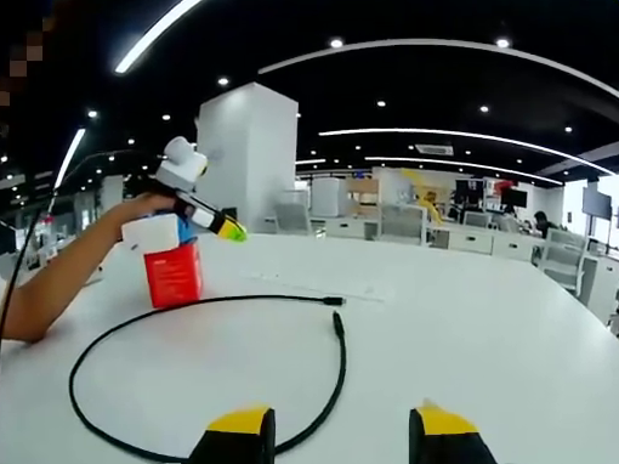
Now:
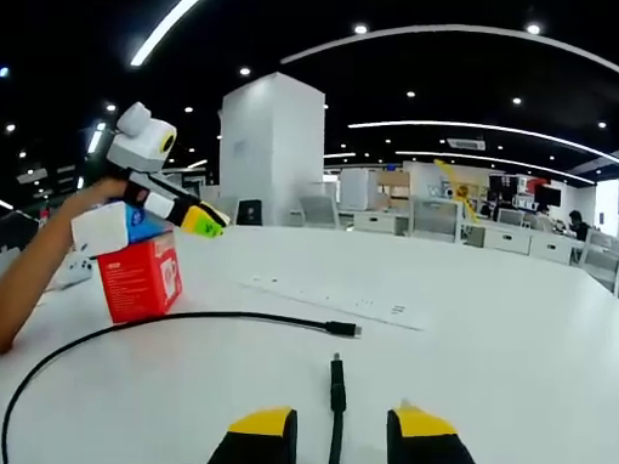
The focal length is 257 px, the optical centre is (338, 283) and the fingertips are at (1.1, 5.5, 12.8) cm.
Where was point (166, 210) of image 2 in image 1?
[208, 222]
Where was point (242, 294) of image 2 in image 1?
[255, 284]
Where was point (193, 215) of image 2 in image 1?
[228, 226]
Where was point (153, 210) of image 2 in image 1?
[197, 221]
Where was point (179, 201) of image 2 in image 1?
[216, 215]
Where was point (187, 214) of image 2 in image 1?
[223, 225]
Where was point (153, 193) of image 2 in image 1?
[199, 209]
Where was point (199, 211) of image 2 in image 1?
[229, 223]
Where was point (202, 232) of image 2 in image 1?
[233, 239]
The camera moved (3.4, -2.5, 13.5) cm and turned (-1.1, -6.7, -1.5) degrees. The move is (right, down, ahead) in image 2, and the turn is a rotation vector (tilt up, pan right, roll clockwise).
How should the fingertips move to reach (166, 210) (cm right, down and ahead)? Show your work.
In image 1: (208, 222)
Lens distortion: too large to triangulate
Estimated depth: about 22.4 cm
Right of the camera: about -18.5 cm
Down from the camera: about -7.9 cm
Offset = (right, down, depth) - fingertips = (-18.5, -7.9, 22.4) - (1.1, 5.5, 12.8) = (-19.6, -13.4, 9.6) cm
Between the fingers? no
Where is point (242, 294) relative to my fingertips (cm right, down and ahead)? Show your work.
In image 1: (255, 284)
Lens distortion: small
With the camera's turn undone = (255, 284) rotated by (1.1, 6.7, 1.5) degrees = (287, 277)
Shift in x = 287 - 242 = 45 px
Pixels from centre = 287 - 338 = -51 px
Depth = (focal length * move right - pixels from centre * move ahead) / shift = (257 * 3.4 - (-51) * 13.5) / 45 = (873.8 - (-688.5)) / 45 = 1562.3 / 45 = 34.7 cm
Right of the camera: about -13.7 cm
Down from the camera: about 1.5 cm
Offset = (right, down, depth) - fingertips = (-13.7, 1.5, 34.7) - (1.1, 5.5, 12.8) = (-14.8, -4.0, 21.9) cm
Between the fingers? no
